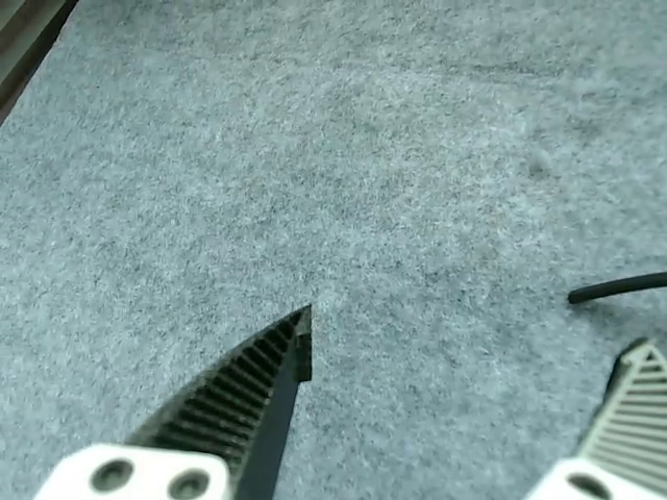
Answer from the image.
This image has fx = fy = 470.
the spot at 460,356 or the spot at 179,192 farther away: The spot at 179,192
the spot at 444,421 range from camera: 15 cm
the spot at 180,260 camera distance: 21 cm
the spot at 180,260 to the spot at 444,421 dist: 13 cm
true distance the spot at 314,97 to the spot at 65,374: 17 cm
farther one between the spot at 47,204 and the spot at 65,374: The spot at 47,204
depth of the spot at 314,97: 22 cm
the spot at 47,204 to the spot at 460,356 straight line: 23 cm
